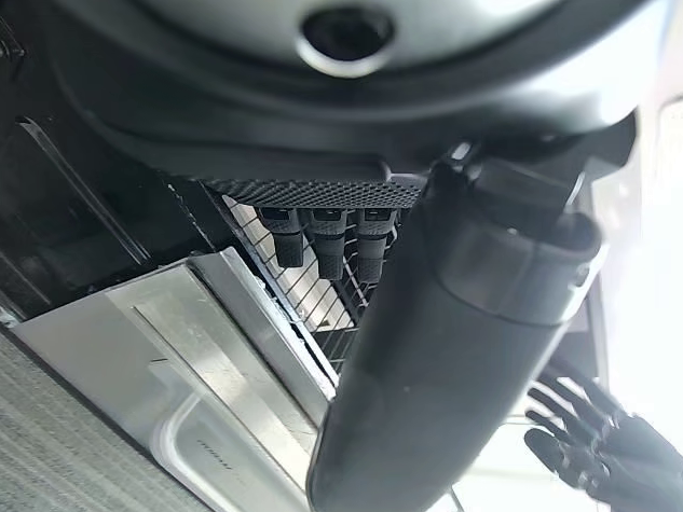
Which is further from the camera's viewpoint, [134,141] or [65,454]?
[65,454]

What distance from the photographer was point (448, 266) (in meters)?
0.059

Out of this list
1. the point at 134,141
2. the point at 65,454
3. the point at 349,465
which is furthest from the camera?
the point at 65,454

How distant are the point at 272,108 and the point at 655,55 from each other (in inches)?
2.21

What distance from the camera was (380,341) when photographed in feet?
0.240

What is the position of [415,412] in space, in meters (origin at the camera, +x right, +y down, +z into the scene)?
(0.017, 0.037, 0.074)

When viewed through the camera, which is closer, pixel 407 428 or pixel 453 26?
pixel 453 26

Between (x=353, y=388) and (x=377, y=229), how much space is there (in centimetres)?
9.3

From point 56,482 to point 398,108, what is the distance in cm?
64.0

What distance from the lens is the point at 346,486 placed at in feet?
0.283

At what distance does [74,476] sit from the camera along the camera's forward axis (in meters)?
0.442

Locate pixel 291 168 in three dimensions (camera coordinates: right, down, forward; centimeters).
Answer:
(-1.0, -1.7, 6.7)

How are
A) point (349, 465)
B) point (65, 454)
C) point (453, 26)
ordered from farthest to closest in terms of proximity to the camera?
point (65, 454), point (349, 465), point (453, 26)

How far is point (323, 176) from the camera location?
0.069 meters

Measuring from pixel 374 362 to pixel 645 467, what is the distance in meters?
0.353

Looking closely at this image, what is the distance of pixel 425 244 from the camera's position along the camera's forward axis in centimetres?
6.3

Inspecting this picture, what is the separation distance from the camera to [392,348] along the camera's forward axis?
0.071m

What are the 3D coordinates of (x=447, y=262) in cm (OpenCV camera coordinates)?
(2.0, 0.1, 5.9)

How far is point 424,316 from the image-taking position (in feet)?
0.211

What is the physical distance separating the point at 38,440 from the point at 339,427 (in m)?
0.536

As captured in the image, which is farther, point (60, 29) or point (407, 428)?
point (407, 428)

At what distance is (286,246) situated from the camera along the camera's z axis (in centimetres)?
17.8
